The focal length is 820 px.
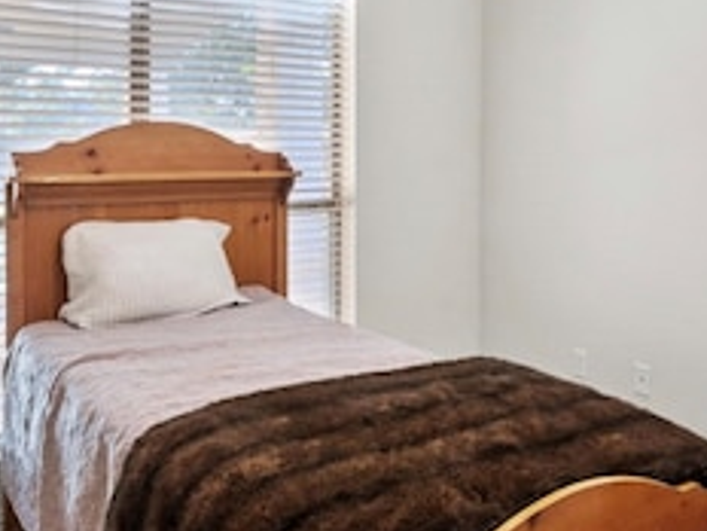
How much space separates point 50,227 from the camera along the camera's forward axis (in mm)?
2660

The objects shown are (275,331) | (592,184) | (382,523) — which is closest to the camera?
(382,523)

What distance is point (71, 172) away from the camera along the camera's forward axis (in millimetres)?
2682

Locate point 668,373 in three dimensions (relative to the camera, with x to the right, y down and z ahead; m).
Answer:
(1.18, 0.39, 3.02)

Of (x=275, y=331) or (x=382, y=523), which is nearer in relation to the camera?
(x=382, y=523)

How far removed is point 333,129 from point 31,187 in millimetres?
1223

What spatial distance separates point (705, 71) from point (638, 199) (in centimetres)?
55

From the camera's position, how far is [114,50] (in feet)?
9.17

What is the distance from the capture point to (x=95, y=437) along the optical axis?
1.84 meters

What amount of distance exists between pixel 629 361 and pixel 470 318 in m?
0.87

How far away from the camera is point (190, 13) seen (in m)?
2.92

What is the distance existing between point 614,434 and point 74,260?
1.73 meters

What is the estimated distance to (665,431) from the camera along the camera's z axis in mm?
1633

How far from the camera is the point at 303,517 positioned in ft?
4.30

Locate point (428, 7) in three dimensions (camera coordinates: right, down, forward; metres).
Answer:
(0.34, -1.15, 3.50)

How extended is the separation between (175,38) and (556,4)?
1.57m

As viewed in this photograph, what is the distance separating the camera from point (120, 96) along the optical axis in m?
2.83

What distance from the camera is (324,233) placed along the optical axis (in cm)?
338

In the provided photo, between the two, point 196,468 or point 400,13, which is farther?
point 400,13

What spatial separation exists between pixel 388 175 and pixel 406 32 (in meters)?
0.63

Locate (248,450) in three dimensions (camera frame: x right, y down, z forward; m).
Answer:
(-0.18, 0.31, 1.51)

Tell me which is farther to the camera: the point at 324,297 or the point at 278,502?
the point at 324,297

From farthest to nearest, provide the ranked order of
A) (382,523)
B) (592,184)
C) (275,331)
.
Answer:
(592,184), (275,331), (382,523)
